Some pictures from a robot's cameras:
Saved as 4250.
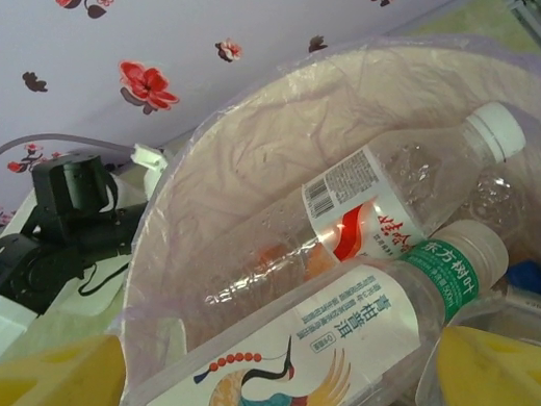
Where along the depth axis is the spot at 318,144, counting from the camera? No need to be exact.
13 inches
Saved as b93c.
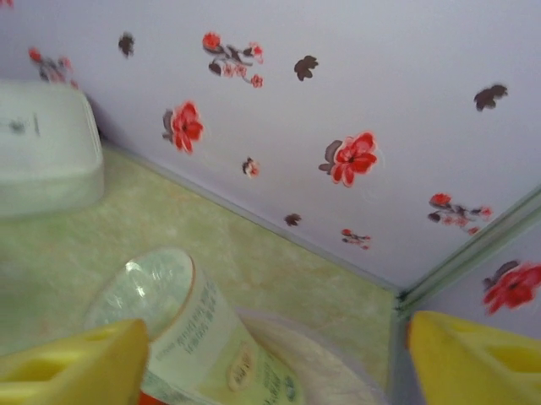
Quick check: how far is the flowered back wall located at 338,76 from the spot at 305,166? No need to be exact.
7 inches
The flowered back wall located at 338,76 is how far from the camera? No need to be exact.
20 inches
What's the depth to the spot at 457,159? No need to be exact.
21 inches
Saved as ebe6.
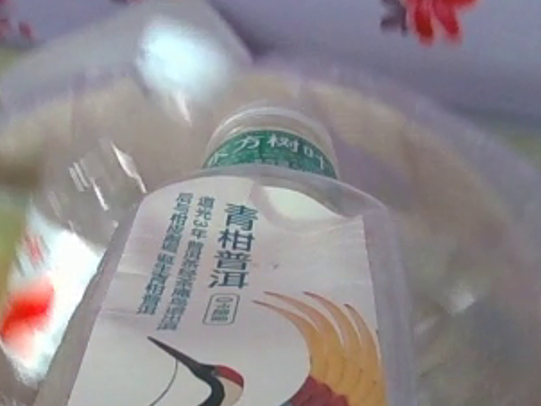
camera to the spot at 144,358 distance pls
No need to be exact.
4 inches
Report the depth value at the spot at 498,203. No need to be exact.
10 inches
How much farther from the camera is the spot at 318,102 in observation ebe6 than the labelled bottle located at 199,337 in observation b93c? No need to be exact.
5 inches
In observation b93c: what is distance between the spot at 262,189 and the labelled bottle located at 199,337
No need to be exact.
22 inches
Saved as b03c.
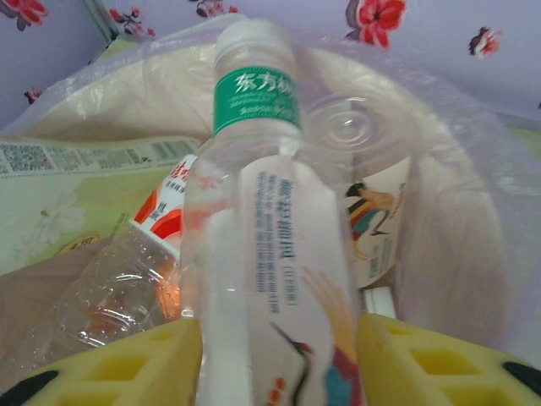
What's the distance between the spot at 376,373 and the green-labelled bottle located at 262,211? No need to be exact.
2 inches
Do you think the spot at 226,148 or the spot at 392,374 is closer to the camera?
the spot at 392,374
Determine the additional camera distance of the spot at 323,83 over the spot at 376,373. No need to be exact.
5 inches
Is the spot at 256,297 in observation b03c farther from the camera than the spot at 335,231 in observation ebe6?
no
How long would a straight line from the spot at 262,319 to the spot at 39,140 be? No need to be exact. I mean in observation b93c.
20 inches
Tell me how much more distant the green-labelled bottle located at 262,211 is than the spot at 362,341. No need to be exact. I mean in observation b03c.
1 inch
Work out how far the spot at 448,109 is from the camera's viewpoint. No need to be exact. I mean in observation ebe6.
28 inches
